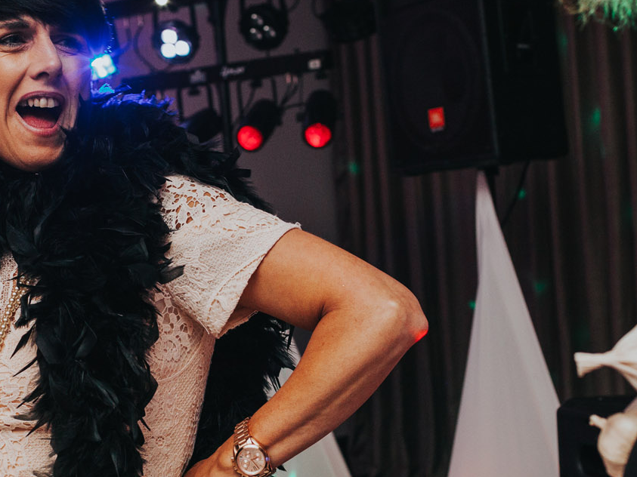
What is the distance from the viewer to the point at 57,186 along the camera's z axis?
121cm

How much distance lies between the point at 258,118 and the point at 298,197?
1568 mm

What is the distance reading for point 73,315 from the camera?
1117 mm

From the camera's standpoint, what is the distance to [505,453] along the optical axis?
8.45 ft

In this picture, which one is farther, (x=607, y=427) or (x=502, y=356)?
(x=502, y=356)

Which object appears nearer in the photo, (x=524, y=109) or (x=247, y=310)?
(x=247, y=310)

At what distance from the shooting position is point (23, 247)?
1151 millimetres

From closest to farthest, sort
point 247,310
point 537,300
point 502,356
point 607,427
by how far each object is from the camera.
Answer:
point 607,427, point 247,310, point 502,356, point 537,300

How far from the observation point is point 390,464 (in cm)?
547

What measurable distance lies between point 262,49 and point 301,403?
3394 mm

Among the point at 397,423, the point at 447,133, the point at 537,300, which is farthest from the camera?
the point at 397,423

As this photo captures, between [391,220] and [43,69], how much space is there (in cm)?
437

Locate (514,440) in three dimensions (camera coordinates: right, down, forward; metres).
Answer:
(0.47, 0.48, 2.57)

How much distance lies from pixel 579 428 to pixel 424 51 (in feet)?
4.37

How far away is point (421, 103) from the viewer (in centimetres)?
316

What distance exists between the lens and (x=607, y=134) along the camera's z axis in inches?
166

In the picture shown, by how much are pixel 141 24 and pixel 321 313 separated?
3725mm

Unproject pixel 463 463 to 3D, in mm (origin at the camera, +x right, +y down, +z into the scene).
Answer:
(352, 545, 2624)

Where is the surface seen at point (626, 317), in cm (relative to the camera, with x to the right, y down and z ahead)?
(117, 30, 412)

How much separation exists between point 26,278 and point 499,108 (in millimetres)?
1981

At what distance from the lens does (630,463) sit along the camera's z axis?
0.66m

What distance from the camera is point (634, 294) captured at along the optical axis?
4.12m

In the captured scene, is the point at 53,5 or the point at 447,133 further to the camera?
the point at 447,133
